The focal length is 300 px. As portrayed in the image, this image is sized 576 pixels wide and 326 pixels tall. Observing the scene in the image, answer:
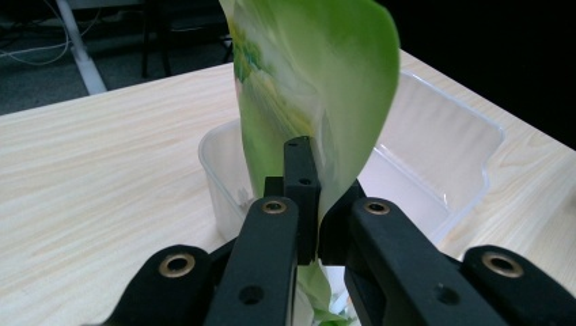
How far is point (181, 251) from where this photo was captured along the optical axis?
0.204 feet

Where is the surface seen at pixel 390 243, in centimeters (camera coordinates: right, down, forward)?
(2.2, 1.7, 6.4)

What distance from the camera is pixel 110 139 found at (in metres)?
0.303

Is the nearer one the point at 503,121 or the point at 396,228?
the point at 396,228

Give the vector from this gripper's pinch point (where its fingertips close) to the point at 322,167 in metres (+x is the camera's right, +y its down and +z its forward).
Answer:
(0.000, -0.001, -0.023)

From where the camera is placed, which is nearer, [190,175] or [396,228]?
[396,228]

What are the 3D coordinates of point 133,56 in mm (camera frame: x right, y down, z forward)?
(-806, -559, 1530)

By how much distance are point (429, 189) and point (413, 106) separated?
0.298 ft

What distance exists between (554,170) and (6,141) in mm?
622

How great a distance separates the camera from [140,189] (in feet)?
0.876

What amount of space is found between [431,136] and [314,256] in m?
0.259

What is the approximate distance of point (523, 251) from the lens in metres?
0.283

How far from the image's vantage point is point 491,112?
17.71 inches

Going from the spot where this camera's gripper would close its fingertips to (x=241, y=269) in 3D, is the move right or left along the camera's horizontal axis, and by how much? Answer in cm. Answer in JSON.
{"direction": "left", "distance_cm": 1.9}

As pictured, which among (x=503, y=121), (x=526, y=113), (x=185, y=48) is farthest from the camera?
(x=185, y=48)

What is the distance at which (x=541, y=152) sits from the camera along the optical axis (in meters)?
0.399

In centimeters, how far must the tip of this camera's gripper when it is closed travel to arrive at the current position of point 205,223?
17.1

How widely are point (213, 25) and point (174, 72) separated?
0.557m

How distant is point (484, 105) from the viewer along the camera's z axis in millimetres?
462

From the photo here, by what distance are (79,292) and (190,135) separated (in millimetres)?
175

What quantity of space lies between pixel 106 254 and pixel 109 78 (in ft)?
4.708

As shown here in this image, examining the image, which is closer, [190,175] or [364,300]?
[364,300]

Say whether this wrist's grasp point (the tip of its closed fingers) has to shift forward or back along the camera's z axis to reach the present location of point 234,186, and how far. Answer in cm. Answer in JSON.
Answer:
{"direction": "forward", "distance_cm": 13.0}

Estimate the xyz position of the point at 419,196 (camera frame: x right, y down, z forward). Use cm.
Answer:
(13.6, 3.4, 30.5)

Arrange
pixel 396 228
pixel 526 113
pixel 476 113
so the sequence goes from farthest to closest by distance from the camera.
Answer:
pixel 526 113
pixel 476 113
pixel 396 228

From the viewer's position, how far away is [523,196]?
0.336m

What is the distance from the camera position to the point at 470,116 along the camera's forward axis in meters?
0.268
